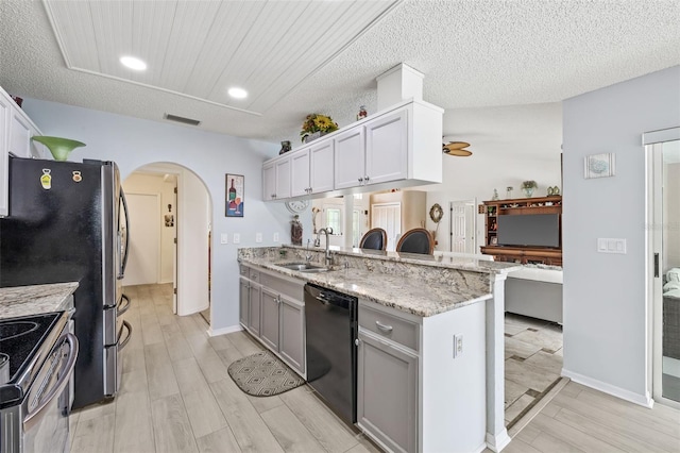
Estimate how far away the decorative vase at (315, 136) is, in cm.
307.7
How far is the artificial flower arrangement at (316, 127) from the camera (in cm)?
303.1
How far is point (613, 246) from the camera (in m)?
2.377
